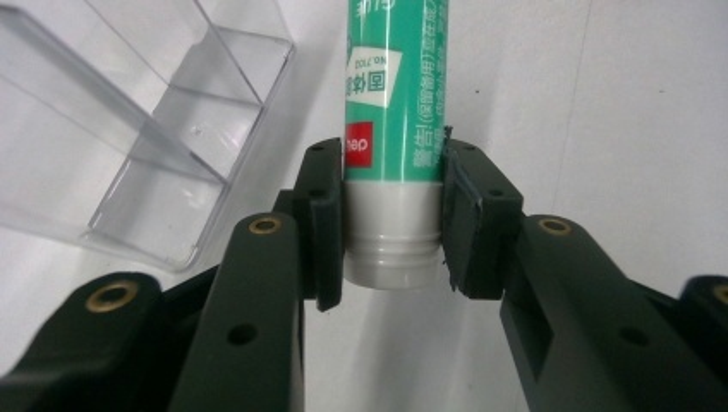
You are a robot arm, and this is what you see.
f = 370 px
relative depth the point at column 266, row 174 wrt the point at column 390, row 59	3.6 in
distance the point at column 260, row 237 to the green glue stick at column 395, row 110	1.5 in
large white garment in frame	no
